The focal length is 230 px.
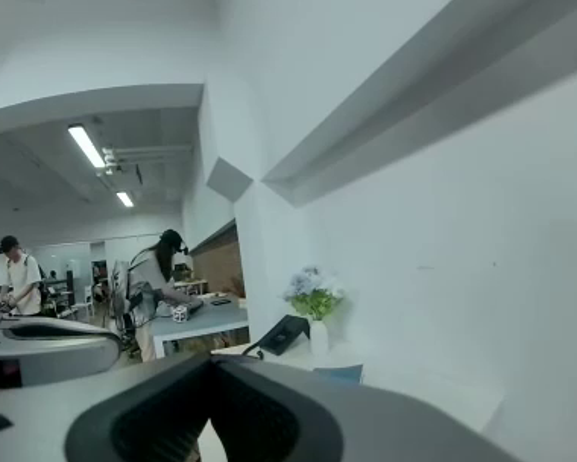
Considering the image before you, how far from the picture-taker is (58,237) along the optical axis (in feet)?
10.06

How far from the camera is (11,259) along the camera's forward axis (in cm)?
126.4

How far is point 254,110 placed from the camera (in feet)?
3.28

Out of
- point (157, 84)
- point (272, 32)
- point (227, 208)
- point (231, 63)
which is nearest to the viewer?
point (272, 32)

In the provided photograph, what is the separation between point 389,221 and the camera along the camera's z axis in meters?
0.69

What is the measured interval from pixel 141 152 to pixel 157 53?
208.2 cm

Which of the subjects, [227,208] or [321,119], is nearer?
[321,119]

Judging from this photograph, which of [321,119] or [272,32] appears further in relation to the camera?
[272,32]

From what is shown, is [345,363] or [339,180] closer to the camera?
[345,363]

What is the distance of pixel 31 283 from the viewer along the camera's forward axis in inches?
54.07

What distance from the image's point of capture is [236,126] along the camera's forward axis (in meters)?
1.04

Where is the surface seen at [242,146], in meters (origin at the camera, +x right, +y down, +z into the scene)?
(-0.202, -0.400, 1.038)

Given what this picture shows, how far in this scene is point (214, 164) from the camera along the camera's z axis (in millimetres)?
1067

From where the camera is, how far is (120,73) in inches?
34.67

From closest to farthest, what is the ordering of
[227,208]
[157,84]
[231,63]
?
[157,84] → [231,63] → [227,208]

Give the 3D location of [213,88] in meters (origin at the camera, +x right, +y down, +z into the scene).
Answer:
(-0.338, -0.734, 1.026)

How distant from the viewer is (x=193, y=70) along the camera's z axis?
3.553 ft

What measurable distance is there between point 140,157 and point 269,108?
277.9cm

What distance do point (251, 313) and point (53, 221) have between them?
191.51 inches

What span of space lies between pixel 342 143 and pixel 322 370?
73.4cm

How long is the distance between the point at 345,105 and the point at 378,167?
8.26 inches

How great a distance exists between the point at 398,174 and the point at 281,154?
0.41m

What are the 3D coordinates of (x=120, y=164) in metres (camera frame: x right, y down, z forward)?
(-2.442, -1.061, 2.748)
